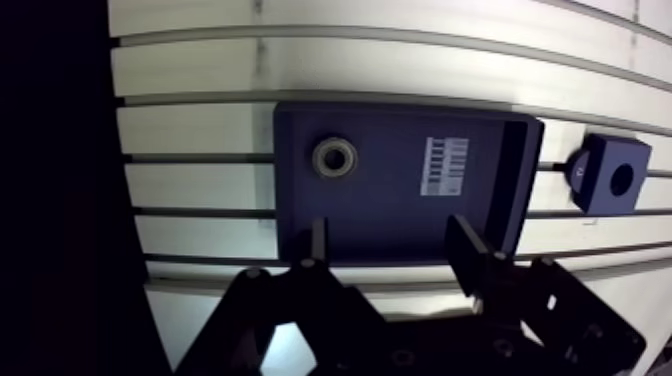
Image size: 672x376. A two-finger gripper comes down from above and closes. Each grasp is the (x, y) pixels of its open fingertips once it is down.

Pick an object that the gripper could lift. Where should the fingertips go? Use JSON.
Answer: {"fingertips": [[298, 159], [368, 149]]}

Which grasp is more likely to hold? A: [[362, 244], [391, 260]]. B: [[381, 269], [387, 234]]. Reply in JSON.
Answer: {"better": "B", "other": "finger_hits_object"}

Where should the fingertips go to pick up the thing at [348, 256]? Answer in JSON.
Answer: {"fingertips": [[382, 269], [393, 235]]}

